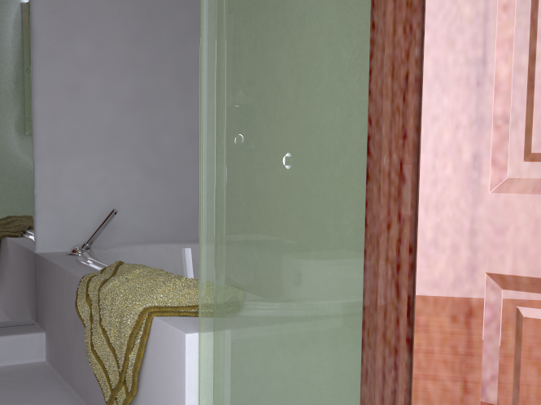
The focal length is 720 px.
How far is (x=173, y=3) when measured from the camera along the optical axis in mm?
3529

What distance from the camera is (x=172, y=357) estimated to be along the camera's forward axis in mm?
1801

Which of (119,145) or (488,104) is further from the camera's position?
(119,145)

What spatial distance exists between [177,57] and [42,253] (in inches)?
44.5

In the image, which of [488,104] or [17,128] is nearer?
[488,104]

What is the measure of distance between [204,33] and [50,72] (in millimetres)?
1796

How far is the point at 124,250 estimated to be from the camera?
3268mm

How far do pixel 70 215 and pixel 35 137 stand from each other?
383 mm

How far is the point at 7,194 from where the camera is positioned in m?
3.18

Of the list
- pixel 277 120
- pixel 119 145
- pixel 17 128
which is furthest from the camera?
pixel 119 145

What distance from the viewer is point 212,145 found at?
5.60 feet

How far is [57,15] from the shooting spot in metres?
3.27

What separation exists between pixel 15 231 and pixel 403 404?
2.64m

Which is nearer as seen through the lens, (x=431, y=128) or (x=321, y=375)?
(x=431, y=128)

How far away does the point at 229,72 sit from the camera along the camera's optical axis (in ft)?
5.34

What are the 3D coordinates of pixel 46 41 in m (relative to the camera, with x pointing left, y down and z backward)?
(0.99, -0.71, -3.25)

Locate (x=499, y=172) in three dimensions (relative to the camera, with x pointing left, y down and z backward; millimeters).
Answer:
(-252, -33, -790)

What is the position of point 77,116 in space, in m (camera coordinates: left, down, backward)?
(0.88, -0.39, -3.33)

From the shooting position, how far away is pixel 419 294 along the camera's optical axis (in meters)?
0.85

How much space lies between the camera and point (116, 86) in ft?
11.2

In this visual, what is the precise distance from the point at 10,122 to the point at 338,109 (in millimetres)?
2295

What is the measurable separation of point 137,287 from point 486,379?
148 cm

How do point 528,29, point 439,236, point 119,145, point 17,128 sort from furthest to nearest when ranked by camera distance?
point 119,145 → point 17,128 → point 439,236 → point 528,29
